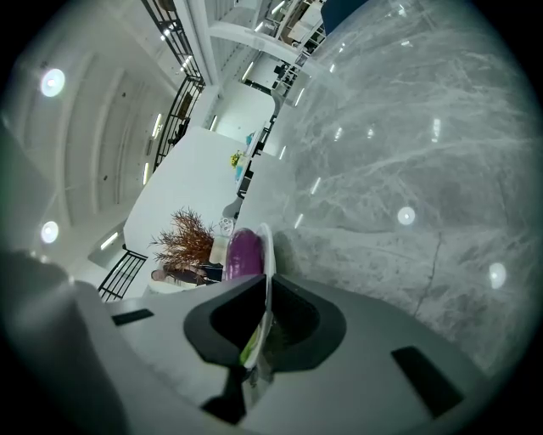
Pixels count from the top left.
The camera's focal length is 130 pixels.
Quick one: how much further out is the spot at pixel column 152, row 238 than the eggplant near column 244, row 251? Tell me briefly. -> 2.94 m farther.
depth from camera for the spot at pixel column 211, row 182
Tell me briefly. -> I'd estimate 2.97 m.
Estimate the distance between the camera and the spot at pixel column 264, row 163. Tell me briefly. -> About 0.44 m from the camera.
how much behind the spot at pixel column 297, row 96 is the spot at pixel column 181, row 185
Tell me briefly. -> Close to 2.52 m.
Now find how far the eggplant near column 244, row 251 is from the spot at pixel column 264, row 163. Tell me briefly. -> Roughly 0.34 m.
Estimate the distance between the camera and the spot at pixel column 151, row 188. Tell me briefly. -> It's about 2.67 m away.
